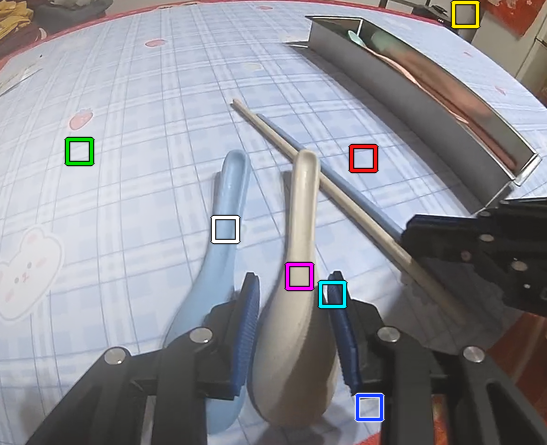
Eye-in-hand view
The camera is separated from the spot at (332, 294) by 10.6 cm.
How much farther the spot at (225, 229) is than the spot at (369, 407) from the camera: 4.0 cm.
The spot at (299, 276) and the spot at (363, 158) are 11.1 cm apart.
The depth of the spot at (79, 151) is 17.7 cm.
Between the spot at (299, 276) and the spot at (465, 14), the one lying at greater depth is the spot at (465, 14).
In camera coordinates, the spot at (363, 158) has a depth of 19.7 cm.
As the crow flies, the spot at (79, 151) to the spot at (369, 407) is 24.7 cm.
